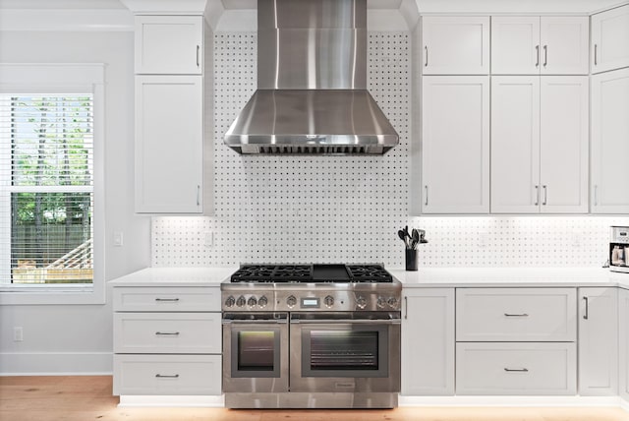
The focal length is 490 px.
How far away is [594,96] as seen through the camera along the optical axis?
3.42 metres

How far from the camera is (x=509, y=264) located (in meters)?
3.78

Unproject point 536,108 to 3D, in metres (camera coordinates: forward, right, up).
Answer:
(3.43, 1.56, 0.72)

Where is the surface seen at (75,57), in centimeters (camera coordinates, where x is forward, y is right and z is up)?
(384, -189, 120)

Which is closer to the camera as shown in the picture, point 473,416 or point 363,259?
point 473,416

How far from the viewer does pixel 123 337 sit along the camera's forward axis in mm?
3162

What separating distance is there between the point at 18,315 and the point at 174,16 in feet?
8.57

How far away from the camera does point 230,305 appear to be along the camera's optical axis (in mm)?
3131

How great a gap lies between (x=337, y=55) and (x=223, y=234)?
1595 mm

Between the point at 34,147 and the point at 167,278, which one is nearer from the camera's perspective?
the point at 167,278

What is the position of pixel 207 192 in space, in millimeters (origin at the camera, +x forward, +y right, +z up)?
(3582, -784, 134)

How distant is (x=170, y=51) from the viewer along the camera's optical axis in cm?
343

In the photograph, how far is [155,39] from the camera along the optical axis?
342 cm

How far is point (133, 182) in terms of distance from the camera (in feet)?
12.6

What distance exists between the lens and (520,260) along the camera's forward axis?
3777mm

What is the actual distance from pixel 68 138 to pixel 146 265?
1190 mm

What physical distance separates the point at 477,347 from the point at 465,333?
0.39 ft

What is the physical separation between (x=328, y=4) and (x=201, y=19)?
90 cm

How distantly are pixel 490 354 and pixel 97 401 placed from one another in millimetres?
2668

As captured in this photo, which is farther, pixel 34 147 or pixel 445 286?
pixel 34 147

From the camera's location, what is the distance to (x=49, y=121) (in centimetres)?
387
